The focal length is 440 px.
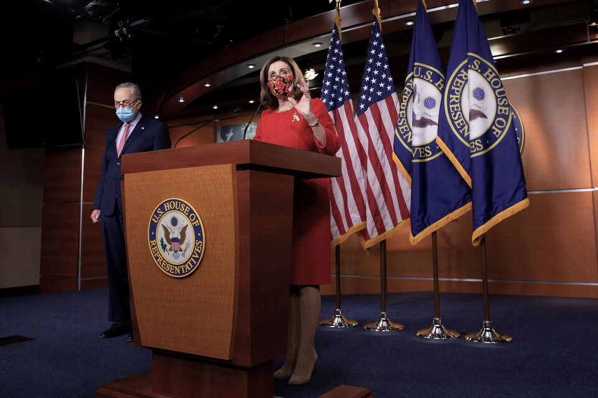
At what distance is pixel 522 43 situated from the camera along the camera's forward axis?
190 inches

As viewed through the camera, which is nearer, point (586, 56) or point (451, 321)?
point (451, 321)

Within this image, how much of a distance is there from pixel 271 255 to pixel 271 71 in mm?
895

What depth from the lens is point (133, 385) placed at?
159 centimetres

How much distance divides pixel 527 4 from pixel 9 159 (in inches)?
274

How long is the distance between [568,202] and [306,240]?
4.06 m

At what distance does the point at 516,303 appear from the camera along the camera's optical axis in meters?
4.25

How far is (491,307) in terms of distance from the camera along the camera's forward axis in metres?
4.00

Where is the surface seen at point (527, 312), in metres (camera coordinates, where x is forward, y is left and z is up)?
(3.73, -1.92, -0.96)

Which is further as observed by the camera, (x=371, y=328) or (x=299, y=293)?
(x=371, y=328)

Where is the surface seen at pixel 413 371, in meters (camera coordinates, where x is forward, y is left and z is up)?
(2.10, -0.55, -0.82)

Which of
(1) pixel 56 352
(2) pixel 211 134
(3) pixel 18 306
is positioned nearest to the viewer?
(1) pixel 56 352

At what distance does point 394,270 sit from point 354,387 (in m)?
3.90

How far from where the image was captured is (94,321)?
11.8 feet

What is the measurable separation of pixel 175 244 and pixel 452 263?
433cm

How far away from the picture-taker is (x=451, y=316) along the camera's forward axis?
3.62 m

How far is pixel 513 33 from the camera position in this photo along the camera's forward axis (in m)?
4.98

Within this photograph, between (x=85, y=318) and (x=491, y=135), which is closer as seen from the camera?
(x=491, y=135)

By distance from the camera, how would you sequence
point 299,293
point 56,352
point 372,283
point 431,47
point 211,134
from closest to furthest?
point 299,293, point 56,352, point 431,47, point 372,283, point 211,134

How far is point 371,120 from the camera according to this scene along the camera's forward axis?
3.49 metres

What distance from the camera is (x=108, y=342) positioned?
9.05 ft

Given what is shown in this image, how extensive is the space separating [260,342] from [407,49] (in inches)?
194

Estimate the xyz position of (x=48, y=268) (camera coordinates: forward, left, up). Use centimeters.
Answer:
(636, 359, -101)
